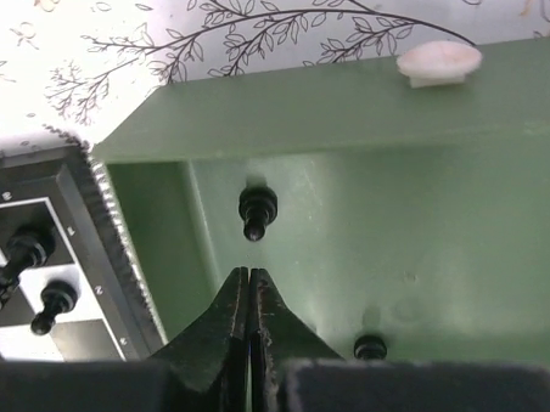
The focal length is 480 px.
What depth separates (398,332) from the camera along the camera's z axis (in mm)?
227

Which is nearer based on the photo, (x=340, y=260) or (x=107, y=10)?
(x=107, y=10)

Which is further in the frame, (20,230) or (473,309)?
(473,309)

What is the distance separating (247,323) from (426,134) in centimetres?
5.7

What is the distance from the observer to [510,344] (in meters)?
0.227

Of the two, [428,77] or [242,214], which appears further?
[242,214]

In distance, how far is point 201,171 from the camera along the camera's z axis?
190mm

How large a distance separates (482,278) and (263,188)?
0.103 m

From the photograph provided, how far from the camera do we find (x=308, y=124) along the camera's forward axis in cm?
12.2

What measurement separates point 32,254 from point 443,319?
0.598 feet

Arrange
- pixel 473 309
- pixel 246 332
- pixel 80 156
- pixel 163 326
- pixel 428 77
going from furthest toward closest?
1. pixel 473 309
2. pixel 80 156
3. pixel 163 326
4. pixel 428 77
5. pixel 246 332

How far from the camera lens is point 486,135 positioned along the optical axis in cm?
10.7

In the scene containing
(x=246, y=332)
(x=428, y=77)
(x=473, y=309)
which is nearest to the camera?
(x=246, y=332)

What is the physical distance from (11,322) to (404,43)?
209mm

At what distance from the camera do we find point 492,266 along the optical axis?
205 mm

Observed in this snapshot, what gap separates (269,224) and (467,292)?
0.094 metres

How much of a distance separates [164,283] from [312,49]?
9.5cm

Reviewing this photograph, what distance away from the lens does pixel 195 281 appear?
0.636 feet

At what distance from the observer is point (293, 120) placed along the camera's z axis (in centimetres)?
12.5

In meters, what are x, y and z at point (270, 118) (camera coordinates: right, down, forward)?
(-0.001, -0.023, 0.129)

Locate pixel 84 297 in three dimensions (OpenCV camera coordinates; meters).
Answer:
(-0.085, 0.041, 0.208)

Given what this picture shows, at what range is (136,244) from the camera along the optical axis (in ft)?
0.462

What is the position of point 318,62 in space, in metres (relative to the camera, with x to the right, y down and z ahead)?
(0.015, -0.050, 0.169)
